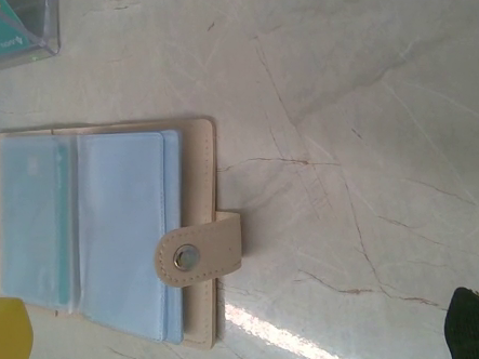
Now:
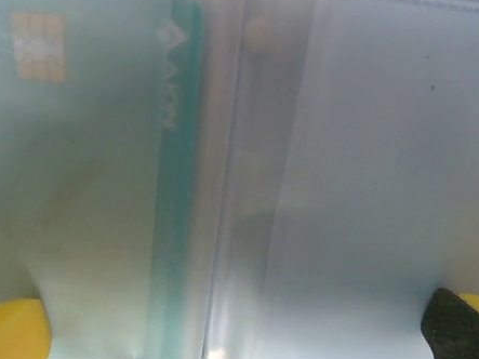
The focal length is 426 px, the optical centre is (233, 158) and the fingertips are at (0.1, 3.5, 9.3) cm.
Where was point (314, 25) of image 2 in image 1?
[92, 149]
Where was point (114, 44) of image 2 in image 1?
[46, 163]
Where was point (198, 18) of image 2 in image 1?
[64, 151]
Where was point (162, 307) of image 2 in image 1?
[59, 261]
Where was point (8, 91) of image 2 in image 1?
[25, 183]
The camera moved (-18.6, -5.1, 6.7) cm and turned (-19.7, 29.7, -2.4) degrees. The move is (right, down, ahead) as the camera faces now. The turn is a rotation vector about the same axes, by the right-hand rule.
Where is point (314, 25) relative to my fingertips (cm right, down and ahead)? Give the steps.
Same point in image 1: (92, 149)
Lens distortion: small
With the camera's turn undone = (92, 149) rotated by (19.7, -29.7, 2.4) degrees = (-273, -65)
Parallax in x = -273 − 314 = -587 px
Pixels from centre = -273 − 233 = -506 px
Depth = (focal length × move right − pixels from centre × move ahead) / parallax = (426 × (-18.6) − (-506) × 6.7) / (-587) = (-7923.6 − (-3390.2)) / (-587) = -4533.4 / (-587) = 7.7 cm
Right of the camera = (x − centre x) × depth / focal length = (314 − 233) × 7.7 / 426 = 1.5 cm
Down from the camera = (y − centre y) × depth / focal length = (25 − 158) × 7.7 / 426 = -2.4 cm
From the fingertips = (right, down, depth) − fingertips = (1.5, -2.4, 7.7) − (0.1, 3.5, 9.3) = (1.4, -5.9, -1.6) cm
Would the fingertips close on that exact spot? no
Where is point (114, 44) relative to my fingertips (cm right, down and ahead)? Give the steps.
Same point in image 1: (46, 163)
Lens distortion: small
With the camera's turn undone = (46, 163) rotated by (19.7, -29.7, 2.4) degrees = (-378, -55)
Parallax in x = -378 − 114 = -492 px
Pixels from centre = -378 − 233 = -611 px
Depth = (focal length × move right − pixels from centre × move ahead) / parallax = (426 × (-18.6) − (-611) × 6.7) / (-492) = (-7923.6 − (-4093.7)) / (-492) = -3829.9 / (-492) = 7.8 cm
Right of the camera = (x − centre x) × depth / focal length = (114 − 233) × 7.8 / 426 = -2.2 cm
Down from the camera = (y − centre y) × depth / focal length = (44 − 158) × 7.8 / 426 = -2.1 cm
From the fingertips = (right, down, depth) − fingertips = (-2.2, -2.1, 7.8) − (0.1, 3.5, 9.3) = (-2.3, -5.6, -1.5) cm
Would the fingertips close on that exact spot? no
